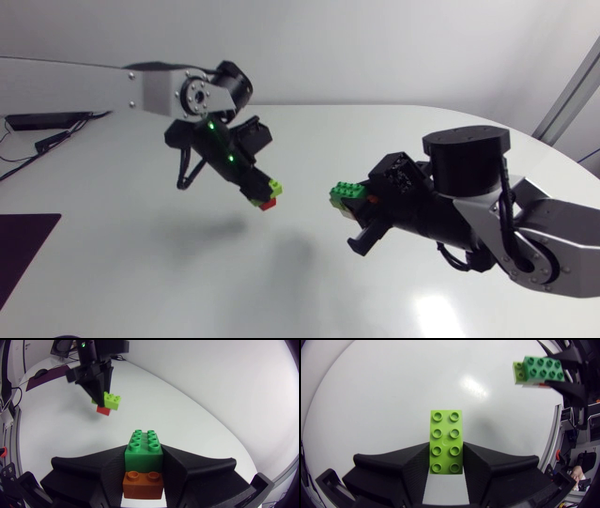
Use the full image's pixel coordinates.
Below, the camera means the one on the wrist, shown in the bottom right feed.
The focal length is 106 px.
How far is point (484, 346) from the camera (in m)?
0.276
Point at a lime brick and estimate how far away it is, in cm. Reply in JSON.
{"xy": [446, 441], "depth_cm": 9.5}
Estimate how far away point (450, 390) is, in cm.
23.3
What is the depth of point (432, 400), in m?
0.225
